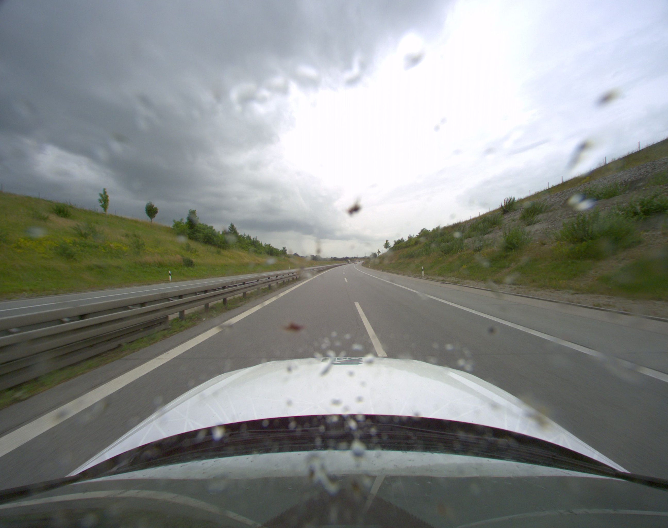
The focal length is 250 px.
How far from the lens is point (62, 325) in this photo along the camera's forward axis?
12.1ft

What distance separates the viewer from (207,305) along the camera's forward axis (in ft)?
27.4

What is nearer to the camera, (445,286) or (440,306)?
(440,306)

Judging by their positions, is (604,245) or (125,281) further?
(125,281)

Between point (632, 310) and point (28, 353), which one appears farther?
point (632, 310)

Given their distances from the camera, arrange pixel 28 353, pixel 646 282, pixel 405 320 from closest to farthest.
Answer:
pixel 28 353 → pixel 405 320 → pixel 646 282

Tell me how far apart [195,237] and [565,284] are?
6543cm

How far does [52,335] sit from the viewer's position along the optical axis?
11.9 feet

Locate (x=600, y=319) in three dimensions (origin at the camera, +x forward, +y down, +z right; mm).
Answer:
(6668, 1486, 6994)

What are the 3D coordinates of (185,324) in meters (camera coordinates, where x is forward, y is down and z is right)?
(6.29, 1.55, -3.86)

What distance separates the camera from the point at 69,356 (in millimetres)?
3882

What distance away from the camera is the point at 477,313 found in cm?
748

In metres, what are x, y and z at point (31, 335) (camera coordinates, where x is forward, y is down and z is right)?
(3.32, 0.96, -4.09)

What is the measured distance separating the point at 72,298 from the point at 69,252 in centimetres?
1145

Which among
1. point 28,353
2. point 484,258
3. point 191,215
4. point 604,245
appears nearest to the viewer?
point 28,353

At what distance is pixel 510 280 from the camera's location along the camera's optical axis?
14.3m

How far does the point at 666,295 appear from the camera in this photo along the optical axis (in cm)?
779

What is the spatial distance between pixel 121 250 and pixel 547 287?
3973cm

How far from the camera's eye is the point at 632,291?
8693mm

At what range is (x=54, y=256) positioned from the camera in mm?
20756

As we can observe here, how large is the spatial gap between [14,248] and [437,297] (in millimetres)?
30436

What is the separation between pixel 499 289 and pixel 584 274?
341cm

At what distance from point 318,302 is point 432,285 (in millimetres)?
10133
